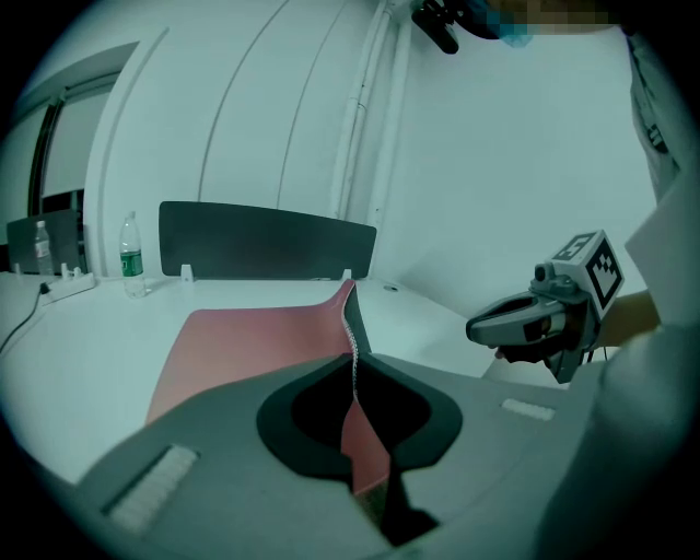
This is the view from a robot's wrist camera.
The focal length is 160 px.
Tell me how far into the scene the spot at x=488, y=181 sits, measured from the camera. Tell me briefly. Somewhere near 50.8 centimetres.
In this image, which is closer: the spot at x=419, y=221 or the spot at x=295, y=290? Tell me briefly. The spot at x=295, y=290, it seems.
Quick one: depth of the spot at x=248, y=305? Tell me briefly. 38.4 centimetres from the camera.
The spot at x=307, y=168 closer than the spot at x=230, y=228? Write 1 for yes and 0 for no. 0
